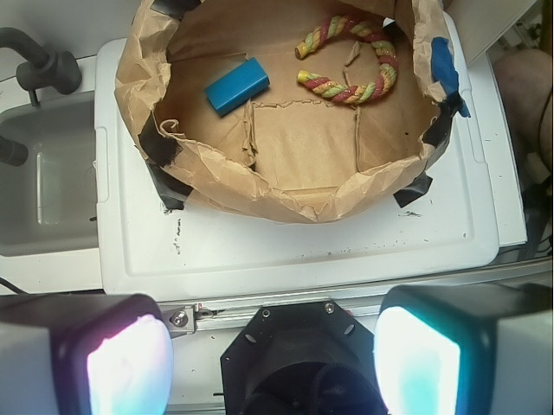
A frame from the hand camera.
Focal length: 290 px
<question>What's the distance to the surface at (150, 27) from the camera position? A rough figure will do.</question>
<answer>194 mm</answer>
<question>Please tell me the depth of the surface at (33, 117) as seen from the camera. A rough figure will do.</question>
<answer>328 mm</answer>
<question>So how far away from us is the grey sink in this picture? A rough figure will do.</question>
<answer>341 mm</answer>
